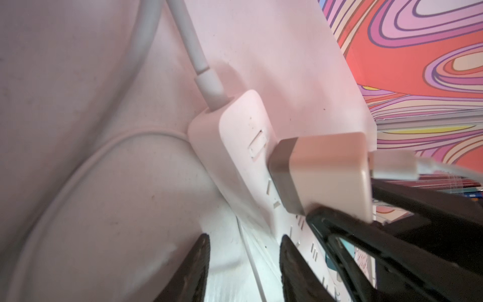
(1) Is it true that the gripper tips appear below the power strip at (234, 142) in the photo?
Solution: yes
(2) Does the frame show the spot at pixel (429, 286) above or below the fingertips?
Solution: below
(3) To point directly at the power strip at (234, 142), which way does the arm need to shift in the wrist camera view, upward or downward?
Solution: up
